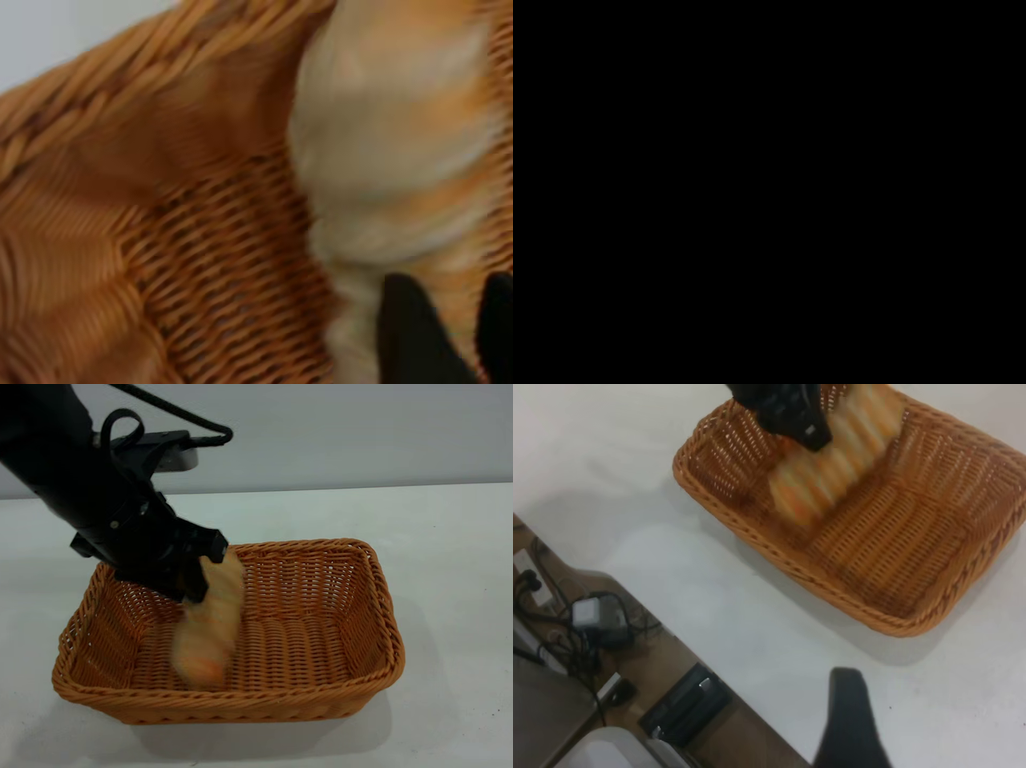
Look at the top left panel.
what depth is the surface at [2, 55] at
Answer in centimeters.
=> The distance between the lens and the surface at [2, 55] is 16.0cm.
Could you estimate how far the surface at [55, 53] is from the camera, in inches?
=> The z-distance from the camera to the surface at [55, 53] is 6.4in.
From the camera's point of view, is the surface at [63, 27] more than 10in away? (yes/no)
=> no
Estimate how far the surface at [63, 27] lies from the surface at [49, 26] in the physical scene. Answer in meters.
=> The surface at [63, 27] lies at a distance from the surface at [49, 26] of about 0.004m.
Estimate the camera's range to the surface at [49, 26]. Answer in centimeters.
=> From the viewpoint of this photo, the surface at [49, 26] is 16.3cm away.
